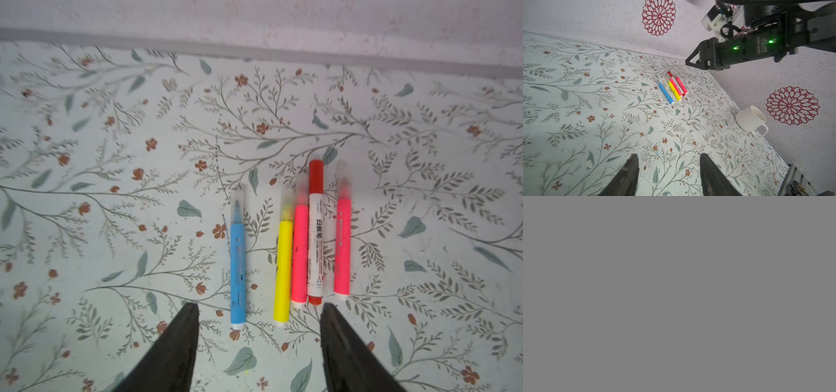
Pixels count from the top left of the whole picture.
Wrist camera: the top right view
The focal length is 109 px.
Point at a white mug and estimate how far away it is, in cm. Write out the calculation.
Location: (750, 119)
Opposite edges: (744, 130), (762, 112)
Span in pixels = √((762 − 744)² + (130 − 112)²) = 25 px
Real span ≈ 11.4 cm
Distance from the camera = focal length × real span / span in pixels = 109 × 11.4 / 25 = 49.7 cm
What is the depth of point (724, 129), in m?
0.464
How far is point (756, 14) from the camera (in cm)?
20.1
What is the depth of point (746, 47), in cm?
22.7
